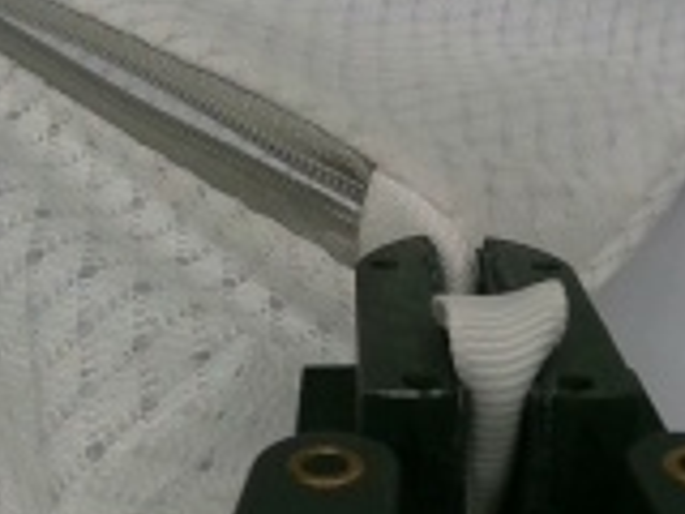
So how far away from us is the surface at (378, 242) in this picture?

13.1 centimeters

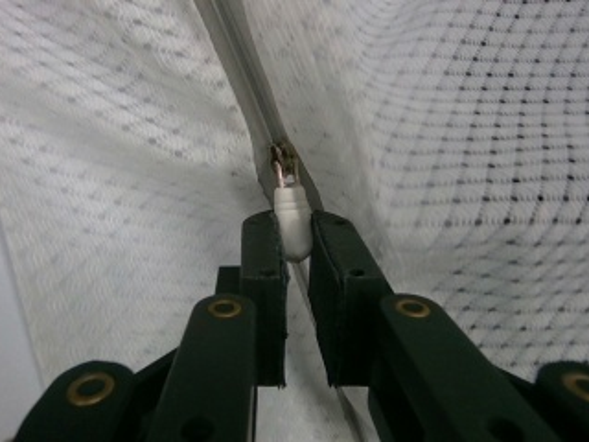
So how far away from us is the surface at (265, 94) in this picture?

10.6 centimeters

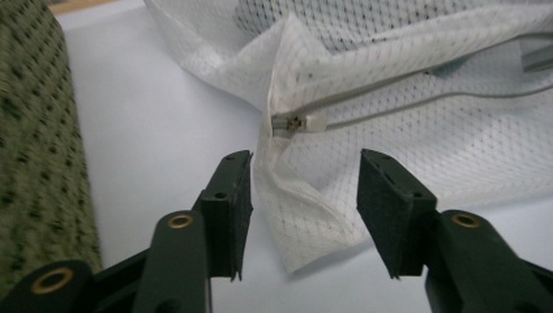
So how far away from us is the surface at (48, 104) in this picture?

18.6 centimeters

